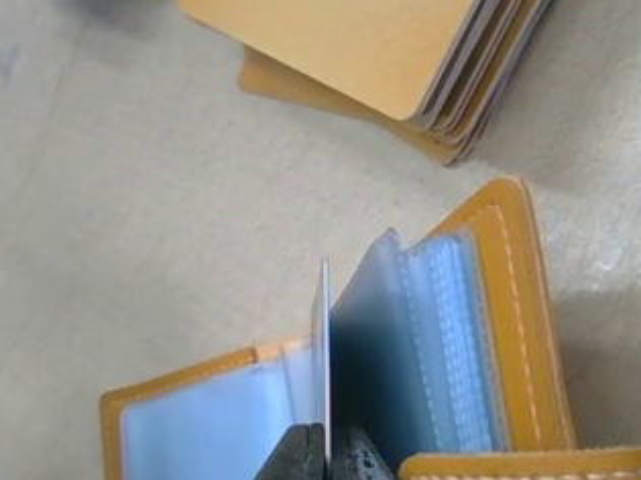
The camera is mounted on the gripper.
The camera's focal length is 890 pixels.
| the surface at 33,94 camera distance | 32.6 centimetres |
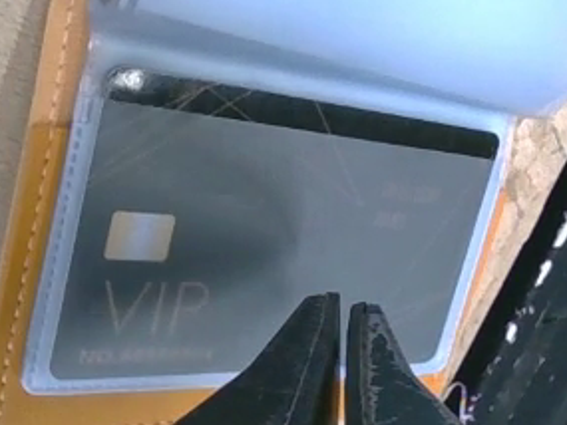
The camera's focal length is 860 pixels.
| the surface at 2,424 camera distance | 15.3 centimetres |
